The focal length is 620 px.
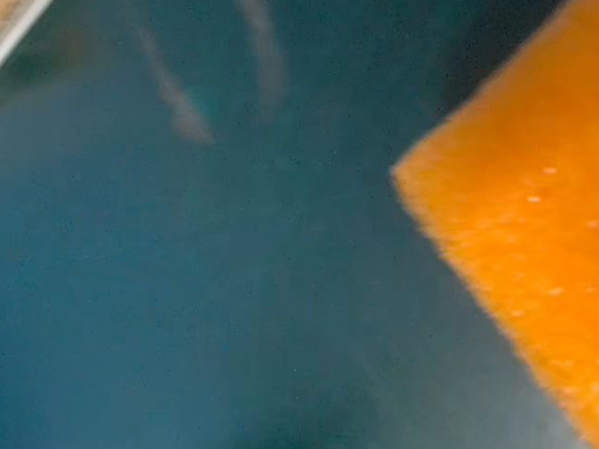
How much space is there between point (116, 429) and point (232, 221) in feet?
0.508

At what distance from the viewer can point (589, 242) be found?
104 millimetres

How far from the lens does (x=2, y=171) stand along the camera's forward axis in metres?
0.296

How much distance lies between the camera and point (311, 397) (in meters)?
0.209

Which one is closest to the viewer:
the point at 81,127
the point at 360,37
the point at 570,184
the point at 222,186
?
the point at 570,184

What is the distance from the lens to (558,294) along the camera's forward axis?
0.113 metres

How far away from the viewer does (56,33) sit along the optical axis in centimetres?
22.9

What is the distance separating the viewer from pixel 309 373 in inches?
8.07

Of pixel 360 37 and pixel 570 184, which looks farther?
pixel 360 37

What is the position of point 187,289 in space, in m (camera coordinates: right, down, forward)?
(-0.034, 0.019, 0.234)

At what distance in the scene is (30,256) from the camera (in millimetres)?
310

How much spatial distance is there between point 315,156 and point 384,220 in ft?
0.080

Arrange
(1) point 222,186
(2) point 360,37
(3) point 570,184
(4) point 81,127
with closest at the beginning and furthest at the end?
(3) point 570,184
(2) point 360,37
(1) point 222,186
(4) point 81,127

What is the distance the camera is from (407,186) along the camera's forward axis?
137 millimetres

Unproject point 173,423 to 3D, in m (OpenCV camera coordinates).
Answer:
(-0.044, 0.072, 0.280)

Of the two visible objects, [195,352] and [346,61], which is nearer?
[346,61]

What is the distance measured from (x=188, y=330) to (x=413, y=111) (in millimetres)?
135

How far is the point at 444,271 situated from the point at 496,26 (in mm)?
59

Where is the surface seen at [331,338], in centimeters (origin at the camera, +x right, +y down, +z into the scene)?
(1.1, 3.0, 19.1)

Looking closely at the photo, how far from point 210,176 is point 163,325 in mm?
75

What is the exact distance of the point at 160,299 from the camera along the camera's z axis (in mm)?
249

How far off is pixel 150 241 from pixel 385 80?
4.82 inches

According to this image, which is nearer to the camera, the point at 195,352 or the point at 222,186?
the point at 222,186
